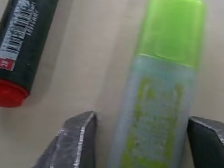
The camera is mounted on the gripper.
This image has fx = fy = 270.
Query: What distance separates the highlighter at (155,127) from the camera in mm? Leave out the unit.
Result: 88
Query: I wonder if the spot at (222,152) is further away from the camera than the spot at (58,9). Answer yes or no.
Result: No
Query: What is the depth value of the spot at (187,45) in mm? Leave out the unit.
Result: 96
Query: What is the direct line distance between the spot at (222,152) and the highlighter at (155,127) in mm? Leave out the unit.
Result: 23
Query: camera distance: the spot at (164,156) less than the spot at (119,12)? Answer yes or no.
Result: Yes
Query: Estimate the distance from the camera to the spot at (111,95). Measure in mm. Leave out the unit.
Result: 103
